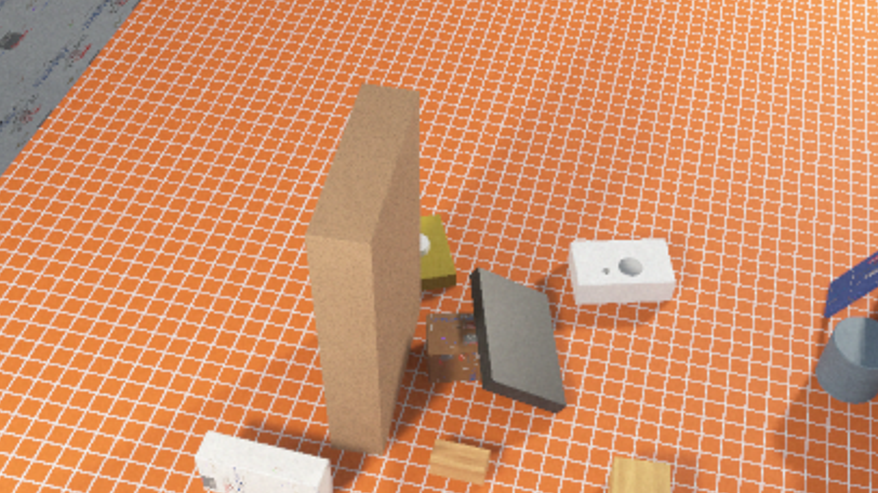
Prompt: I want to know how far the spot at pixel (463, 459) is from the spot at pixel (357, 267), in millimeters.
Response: 220

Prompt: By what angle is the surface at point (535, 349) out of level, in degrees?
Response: 33

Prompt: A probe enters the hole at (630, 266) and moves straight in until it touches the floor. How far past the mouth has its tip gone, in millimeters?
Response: 18

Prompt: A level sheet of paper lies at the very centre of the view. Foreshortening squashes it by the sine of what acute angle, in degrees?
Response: 47

